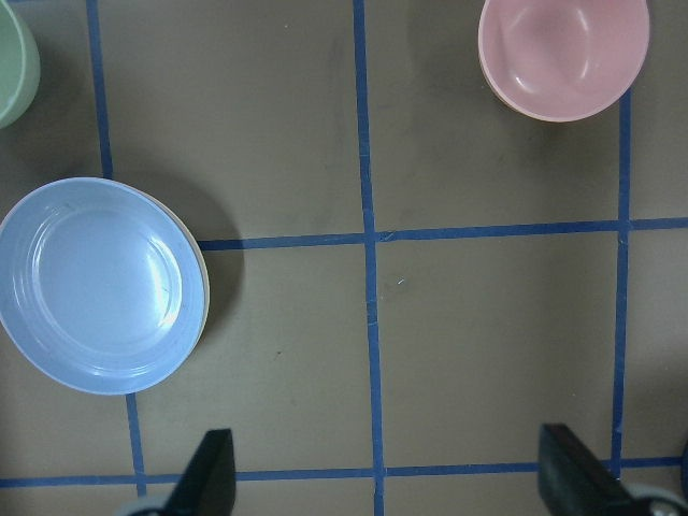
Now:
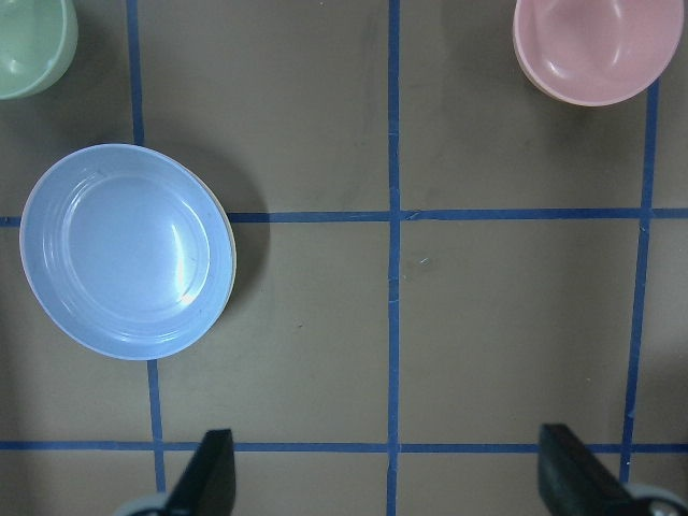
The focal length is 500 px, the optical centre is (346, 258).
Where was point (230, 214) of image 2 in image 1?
[202, 242]
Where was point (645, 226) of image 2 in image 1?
[623, 238]
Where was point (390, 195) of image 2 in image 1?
[364, 216]
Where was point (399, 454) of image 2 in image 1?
[385, 478]
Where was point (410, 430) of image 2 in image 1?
[395, 453]
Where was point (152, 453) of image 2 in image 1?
[134, 486]
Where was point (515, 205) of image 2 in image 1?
[491, 223]
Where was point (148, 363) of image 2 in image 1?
[126, 397]
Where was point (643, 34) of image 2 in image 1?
[611, 46]
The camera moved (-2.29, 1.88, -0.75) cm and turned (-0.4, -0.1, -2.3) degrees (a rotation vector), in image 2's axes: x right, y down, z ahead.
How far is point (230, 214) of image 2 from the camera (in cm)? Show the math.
Match in image 1: (202, 242)
Lens distortion: small
With the camera's turn undone = (202, 242) rotated by (0.4, 0.1, 2.3) degrees = (204, 233)
Shift in x = 204 - 230 = -26 px
Pixels from centre = 204 - 346 = -142 px
Depth = (focal length * move right - pixels from centre * move ahead) / shift = (500 * (-2.29) - (-142) * (-0.75)) / (-26) = (-1145 - 106.5) / (-26) = -1251.5 / (-26) = 48.1 cm
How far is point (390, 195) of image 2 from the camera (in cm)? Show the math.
Match in image 1: (364, 216)
Lens distortion: small
With the camera's turn undone = (364, 216) rotated by (0.4, 0.1, 2.3) degrees = (367, 213)
Shift in x = 367 - 390 = -23 px
Pixels from centre = 367 - 346 = 21 px
Depth = (focal length * move right - pixels from centre * move ahead) / shift = (500 * (-2.29) - 21 * (-0.75)) / (-23) = (-1145 - (-15.75)) / (-23) = -1129.25 / (-23) = 49.1 cm
